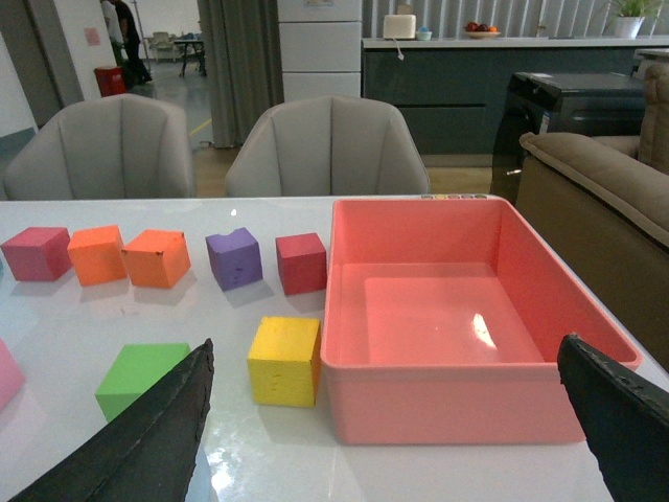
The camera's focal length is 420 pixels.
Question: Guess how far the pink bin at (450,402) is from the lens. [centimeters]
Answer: about 33.1 centimeters

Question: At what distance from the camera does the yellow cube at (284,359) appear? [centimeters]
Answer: about 37.6 centimeters

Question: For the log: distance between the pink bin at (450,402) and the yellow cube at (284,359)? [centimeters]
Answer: about 14.6 centimeters

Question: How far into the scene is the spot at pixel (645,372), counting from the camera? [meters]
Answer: about 0.436 meters

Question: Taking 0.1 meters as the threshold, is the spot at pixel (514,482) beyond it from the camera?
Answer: yes

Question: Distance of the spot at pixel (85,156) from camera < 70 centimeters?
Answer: no

